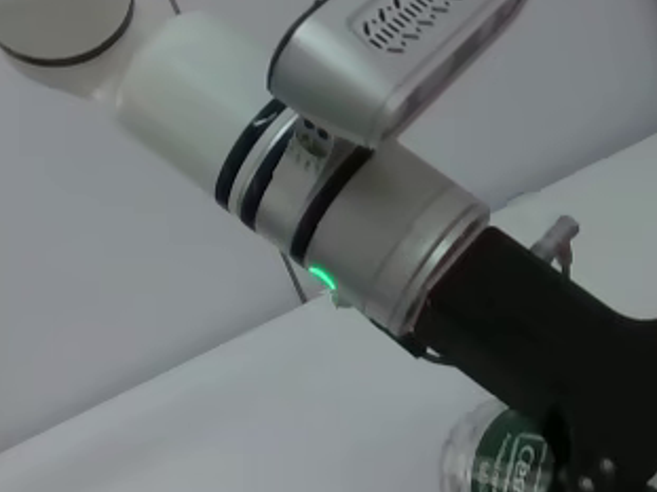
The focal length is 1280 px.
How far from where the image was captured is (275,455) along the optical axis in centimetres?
72.6

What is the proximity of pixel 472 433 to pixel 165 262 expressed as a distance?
43.5 cm

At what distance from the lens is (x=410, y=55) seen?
0.376 m

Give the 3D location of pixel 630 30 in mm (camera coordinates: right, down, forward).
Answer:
(235, -168, 980)

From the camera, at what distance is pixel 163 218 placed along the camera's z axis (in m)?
0.913

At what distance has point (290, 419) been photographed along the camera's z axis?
30.07 inches

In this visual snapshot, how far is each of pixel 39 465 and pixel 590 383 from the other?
1.687ft

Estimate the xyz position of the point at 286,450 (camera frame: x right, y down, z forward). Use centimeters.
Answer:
(-2.4, 11.5, 72.7)

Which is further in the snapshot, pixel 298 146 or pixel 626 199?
pixel 626 199

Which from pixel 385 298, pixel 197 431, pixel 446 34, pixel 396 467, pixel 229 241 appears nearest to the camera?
pixel 446 34

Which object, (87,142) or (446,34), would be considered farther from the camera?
(87,142)

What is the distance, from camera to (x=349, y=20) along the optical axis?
37.8cm

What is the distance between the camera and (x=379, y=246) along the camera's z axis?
42.4 cm

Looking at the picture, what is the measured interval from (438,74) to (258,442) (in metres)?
0.411

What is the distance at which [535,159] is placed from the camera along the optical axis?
38.73 inches

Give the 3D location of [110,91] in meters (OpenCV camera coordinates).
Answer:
(-0.081, -0.058, 0.480)

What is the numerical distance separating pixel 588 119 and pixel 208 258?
315 millimetres

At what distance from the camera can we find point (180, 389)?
87.5 centimetres

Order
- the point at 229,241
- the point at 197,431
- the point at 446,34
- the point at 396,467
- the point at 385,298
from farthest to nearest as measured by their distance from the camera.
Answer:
the point at 229,241 > the point at 197,431 > the point at 396,467 > the point at 385,298 > the point at 446,34

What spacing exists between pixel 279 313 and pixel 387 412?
0.248m

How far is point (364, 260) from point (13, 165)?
0.504m

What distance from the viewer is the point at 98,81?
481mm
